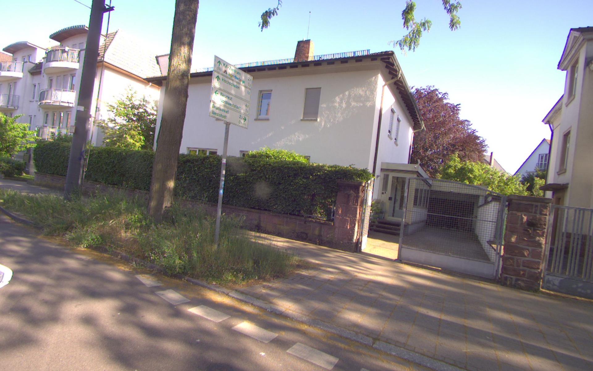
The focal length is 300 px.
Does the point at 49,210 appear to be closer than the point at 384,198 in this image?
Yes

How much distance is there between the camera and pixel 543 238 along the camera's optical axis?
6015 mm

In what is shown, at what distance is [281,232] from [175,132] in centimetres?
396

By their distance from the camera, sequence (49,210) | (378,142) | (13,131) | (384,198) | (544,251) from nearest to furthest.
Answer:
(544,251)
(49,210)
(378,142)
(384,198)
(13,131)

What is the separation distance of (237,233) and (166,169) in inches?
77.5

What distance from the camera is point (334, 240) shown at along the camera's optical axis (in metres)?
8.05

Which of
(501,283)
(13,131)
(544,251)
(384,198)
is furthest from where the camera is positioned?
(13,131)

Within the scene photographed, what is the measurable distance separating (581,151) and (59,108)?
32.9 metres

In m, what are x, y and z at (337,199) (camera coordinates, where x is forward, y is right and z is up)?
(8.07, 1.06, -0.15)

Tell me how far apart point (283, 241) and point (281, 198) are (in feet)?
4.21

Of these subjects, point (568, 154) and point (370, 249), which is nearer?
point (370, 249)

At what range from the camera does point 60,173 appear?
15023 millimetres

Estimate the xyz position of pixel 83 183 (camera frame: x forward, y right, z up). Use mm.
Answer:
(8788, -6188, 284)

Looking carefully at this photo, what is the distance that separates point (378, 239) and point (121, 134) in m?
17.1

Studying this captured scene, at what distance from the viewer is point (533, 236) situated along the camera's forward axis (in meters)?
6.07

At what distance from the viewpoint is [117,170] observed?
42.2 ft

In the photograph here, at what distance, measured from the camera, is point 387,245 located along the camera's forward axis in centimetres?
997

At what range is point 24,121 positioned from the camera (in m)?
27.3

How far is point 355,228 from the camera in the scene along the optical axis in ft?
25.6

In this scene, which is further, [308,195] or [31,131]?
[31,131]

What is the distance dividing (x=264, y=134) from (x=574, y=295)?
12.8 metres

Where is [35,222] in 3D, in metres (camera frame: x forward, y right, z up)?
(7.22, -6.22, -0.66)

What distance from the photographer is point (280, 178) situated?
8938mm
